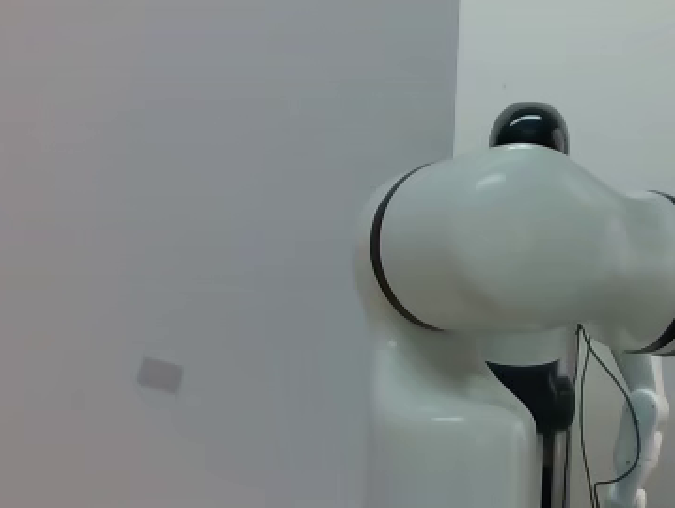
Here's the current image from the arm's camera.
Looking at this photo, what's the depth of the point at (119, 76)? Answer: 0.829 metres
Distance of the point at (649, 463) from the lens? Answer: 2.378 metres
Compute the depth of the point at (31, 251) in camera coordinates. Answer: 0.829 metres
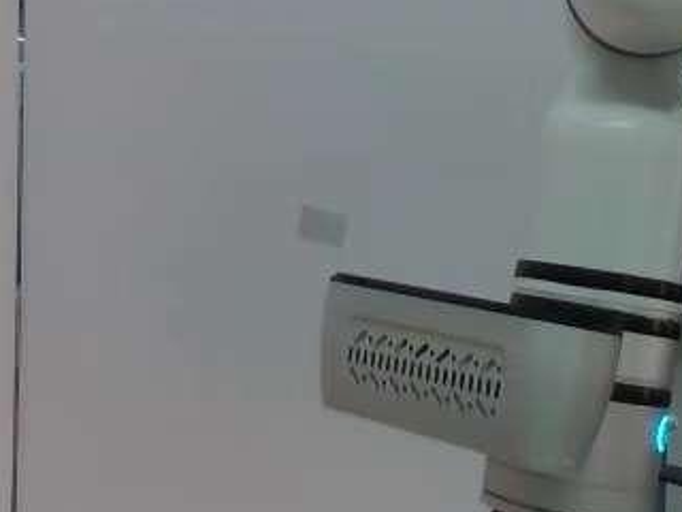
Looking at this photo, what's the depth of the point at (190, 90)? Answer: 0.827 metres
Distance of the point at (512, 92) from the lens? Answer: 0.797 metres
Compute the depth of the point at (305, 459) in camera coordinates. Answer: 0.829 metres
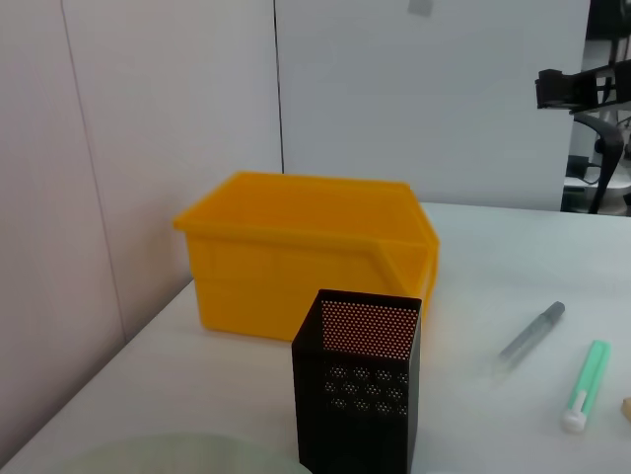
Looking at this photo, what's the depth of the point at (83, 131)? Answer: 0.518 metres
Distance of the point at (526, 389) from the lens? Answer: 0.487 metres
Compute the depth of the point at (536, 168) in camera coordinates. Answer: 0.837 metres
